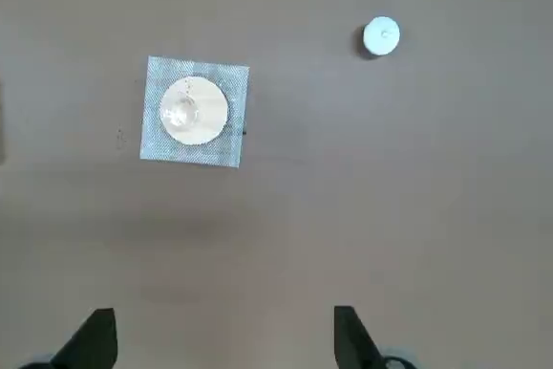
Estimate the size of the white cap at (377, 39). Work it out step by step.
Actual size ≈ 5.2 cm
Edges: (367, 49), (395, 22)
Size in pixels = √((395 − 367)² + (49 − 22)²) = 39 px
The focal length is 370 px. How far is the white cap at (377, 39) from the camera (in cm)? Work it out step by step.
Depth = focal length × actual size / size in pixels = 370 × 5.2 / 39 = 49.3 cm
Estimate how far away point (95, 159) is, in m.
0.60
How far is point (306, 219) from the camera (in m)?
0.61
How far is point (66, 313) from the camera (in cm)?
64.2
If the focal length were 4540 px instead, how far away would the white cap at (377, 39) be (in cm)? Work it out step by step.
Depth = focal length × actual size / size in pixels = 4540 × 5.2 / 39 = 605.3 cm
